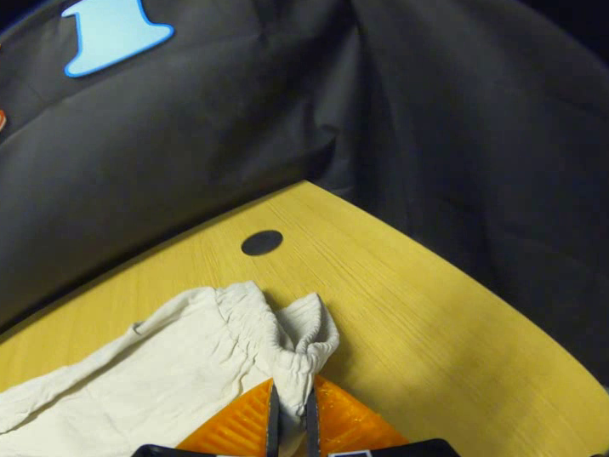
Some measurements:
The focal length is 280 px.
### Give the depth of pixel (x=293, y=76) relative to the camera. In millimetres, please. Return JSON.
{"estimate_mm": 399}

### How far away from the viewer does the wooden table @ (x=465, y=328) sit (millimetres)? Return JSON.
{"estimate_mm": 165}

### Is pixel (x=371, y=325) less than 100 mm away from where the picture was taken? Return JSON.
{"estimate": false}

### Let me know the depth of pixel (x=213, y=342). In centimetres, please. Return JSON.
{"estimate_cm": 17.9}

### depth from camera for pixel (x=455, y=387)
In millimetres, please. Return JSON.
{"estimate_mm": 126}

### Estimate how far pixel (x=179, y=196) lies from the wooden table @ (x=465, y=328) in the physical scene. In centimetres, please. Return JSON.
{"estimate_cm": 40.0}

